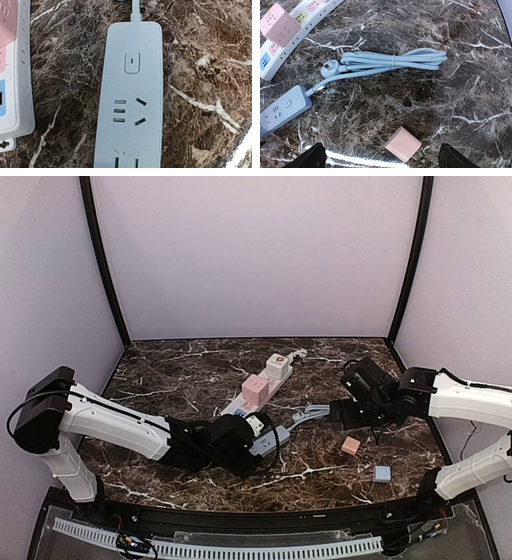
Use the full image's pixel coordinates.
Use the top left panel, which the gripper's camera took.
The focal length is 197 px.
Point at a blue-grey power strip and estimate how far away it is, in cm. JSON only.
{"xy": [128, 122], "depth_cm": 12.8}
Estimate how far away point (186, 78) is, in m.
0.16
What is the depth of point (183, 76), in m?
0.16
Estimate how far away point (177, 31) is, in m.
0.17
